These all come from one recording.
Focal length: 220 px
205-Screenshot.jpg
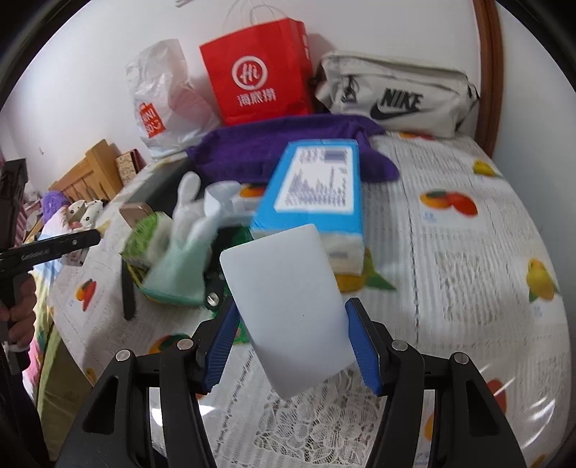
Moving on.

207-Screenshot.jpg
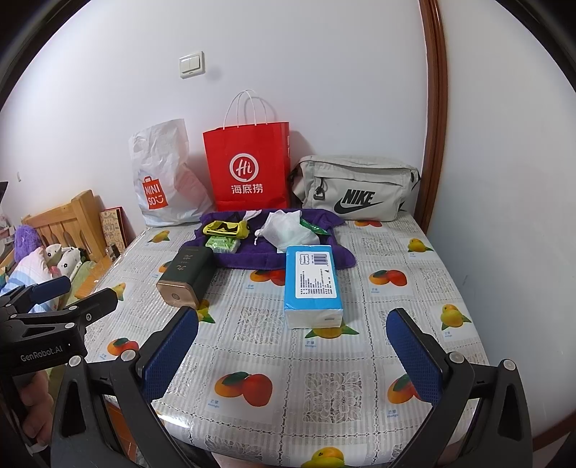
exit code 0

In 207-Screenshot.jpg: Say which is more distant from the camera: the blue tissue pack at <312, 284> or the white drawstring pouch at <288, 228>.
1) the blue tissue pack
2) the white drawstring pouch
2
